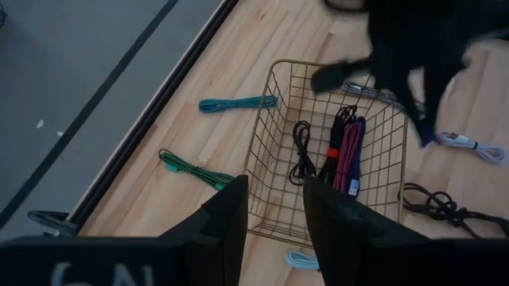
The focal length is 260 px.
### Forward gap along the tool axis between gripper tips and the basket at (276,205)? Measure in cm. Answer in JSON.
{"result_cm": 31.4}

